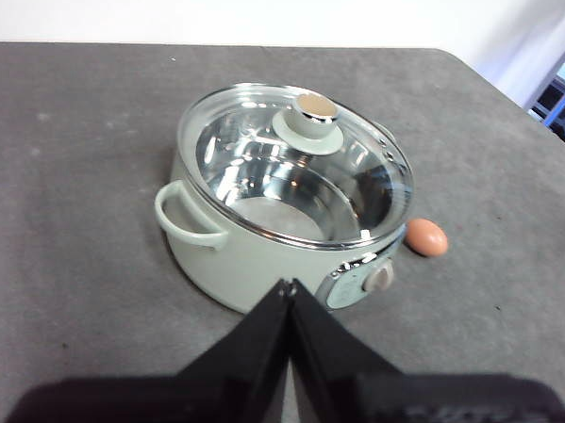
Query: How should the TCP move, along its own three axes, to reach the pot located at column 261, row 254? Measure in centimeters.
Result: Shift 2.1 centimeters left, 8.7 centimeters down and 19.9 centimeters forward.
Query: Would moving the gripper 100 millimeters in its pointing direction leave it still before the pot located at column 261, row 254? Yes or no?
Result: yes
